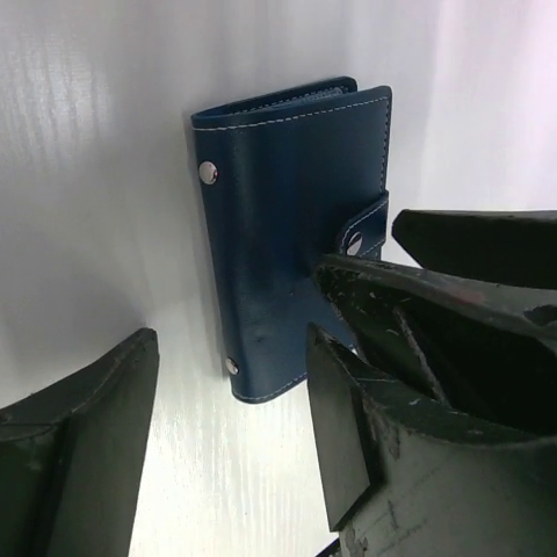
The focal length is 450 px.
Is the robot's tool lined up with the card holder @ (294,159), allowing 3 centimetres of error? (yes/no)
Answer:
no
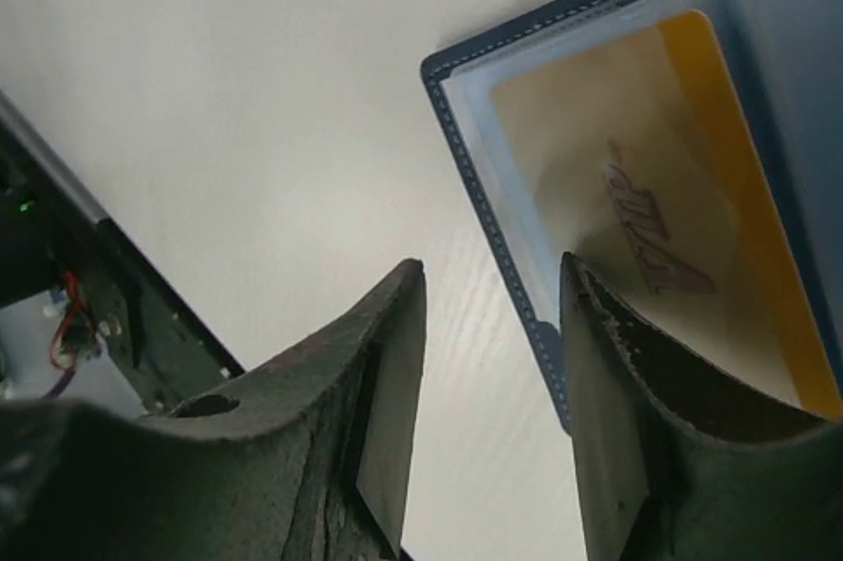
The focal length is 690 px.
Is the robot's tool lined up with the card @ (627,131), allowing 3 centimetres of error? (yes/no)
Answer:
no
